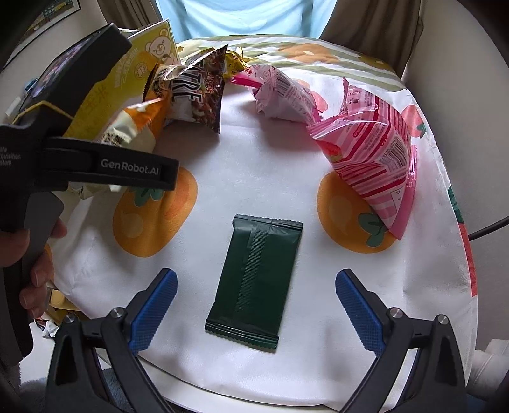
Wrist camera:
check: width of the dark green flat packet near (254, 283) < 0.07 metres? Answer in JSON. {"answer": true}
Say the depth of the dark green flat packet near (254, 283). Answer in m. Answer in JSON. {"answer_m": 0.131}
How far does the camera sit from the fruit-print cloth near (254, 178)? Answer in m. Answer in JSON. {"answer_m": 0.167}
